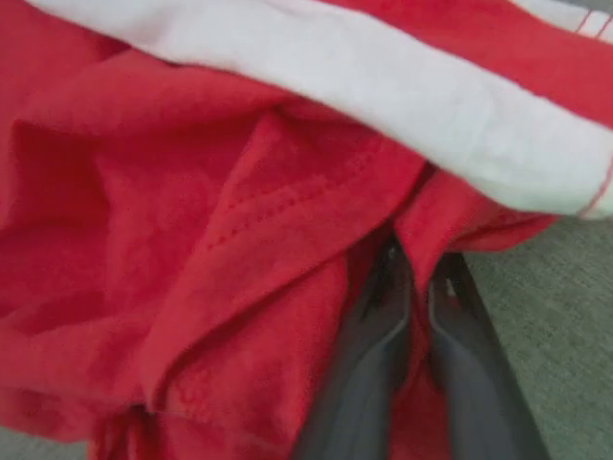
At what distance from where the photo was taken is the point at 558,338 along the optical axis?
121mm

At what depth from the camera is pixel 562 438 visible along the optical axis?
119 mm

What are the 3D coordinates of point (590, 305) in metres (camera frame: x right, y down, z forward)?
(0.078, 0.022, 0.120)

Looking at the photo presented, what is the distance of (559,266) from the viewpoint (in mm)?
123

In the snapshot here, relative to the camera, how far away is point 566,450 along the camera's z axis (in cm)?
11.9

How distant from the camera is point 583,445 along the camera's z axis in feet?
0.385

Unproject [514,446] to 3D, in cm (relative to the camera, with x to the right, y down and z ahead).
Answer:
(2.6, 2.8, 5.7)

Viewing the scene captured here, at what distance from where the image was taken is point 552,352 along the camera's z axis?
0.399 ft

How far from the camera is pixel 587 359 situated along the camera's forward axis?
0.119 meters

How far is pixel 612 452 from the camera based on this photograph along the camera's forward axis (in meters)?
0.115

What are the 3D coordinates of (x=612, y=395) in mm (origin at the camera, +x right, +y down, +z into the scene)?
(82, 46, 116)

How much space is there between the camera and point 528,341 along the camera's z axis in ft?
0.404
